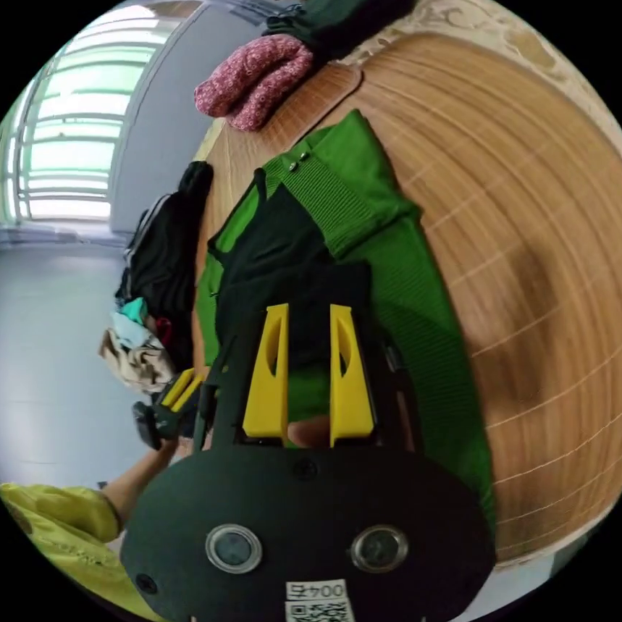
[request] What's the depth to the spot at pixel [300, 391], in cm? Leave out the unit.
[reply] 24.1
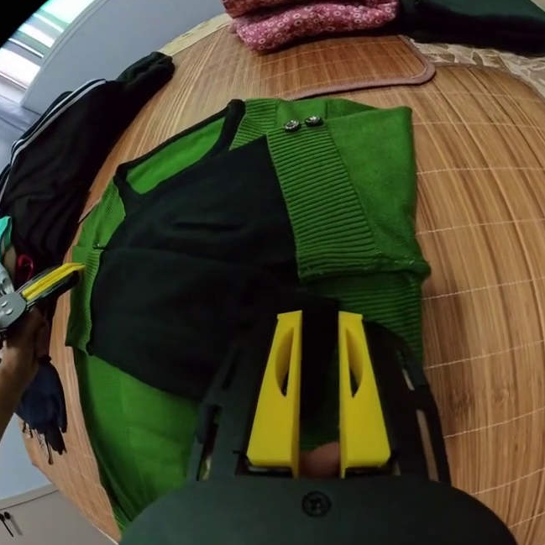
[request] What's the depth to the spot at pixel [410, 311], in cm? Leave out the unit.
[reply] 13.8
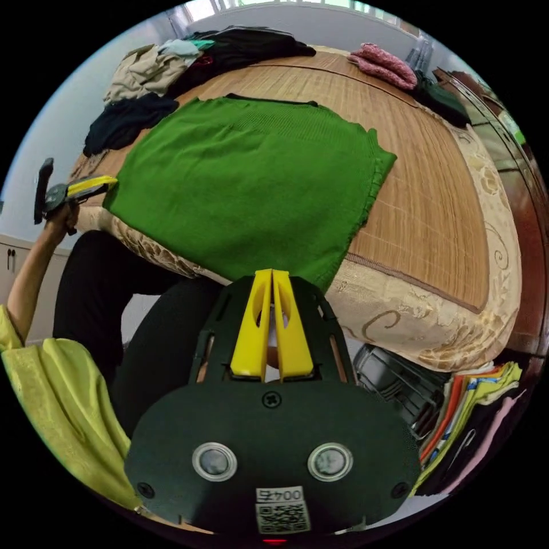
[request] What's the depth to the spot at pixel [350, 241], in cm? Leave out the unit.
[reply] 16.0
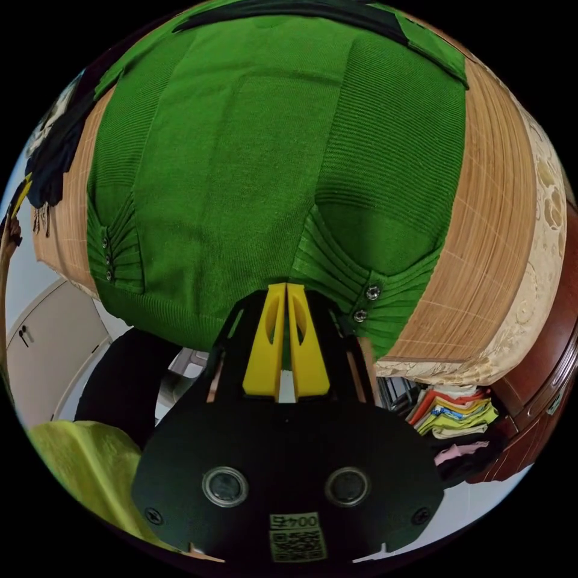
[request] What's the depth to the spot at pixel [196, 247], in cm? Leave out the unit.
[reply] 16.7
